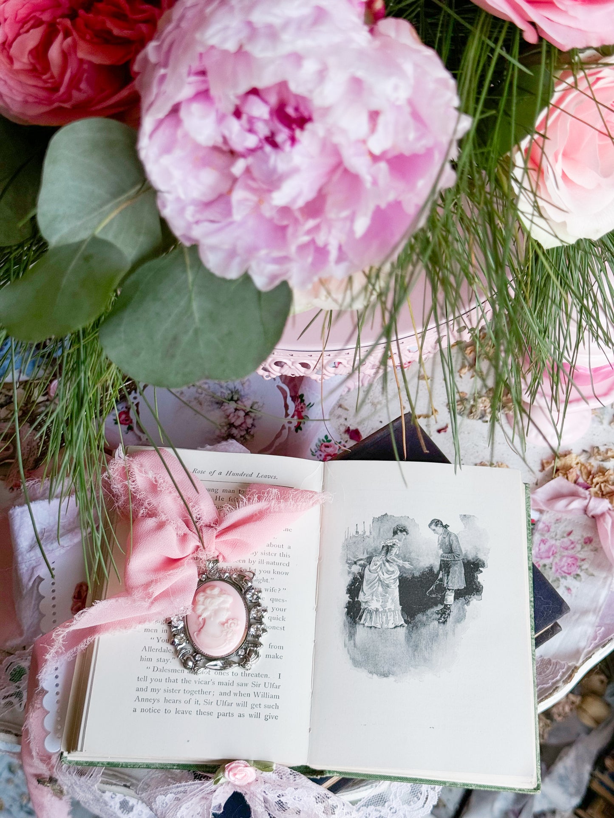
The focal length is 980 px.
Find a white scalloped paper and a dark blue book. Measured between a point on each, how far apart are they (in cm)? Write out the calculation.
White scalloped paper: at (49, 621), depth ≈ 55.5 cm
Dark blue book: at (434, 454), depth ≈ 56.6 cm
Gap in the image plane ≈ 23.8 cm
Depth gap = 56.6 − 55.5 = 1.1 cm
Straight-line distance = √(gap in the image plane² + depth gap²) = √(23.8² + 1.1²) = 23.8 cm
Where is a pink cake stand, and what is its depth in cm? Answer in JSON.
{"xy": [343, 337], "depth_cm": 49.1}
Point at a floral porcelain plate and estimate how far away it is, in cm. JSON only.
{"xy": [209, 415], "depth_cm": 64.1}
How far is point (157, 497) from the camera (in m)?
0.533
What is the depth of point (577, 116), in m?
0.370
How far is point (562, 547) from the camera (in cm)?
64.5
